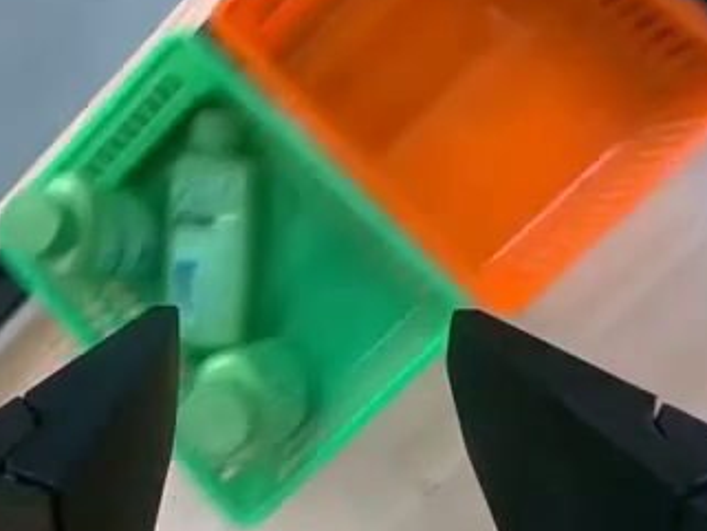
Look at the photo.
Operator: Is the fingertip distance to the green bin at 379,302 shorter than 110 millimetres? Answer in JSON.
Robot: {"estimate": false}
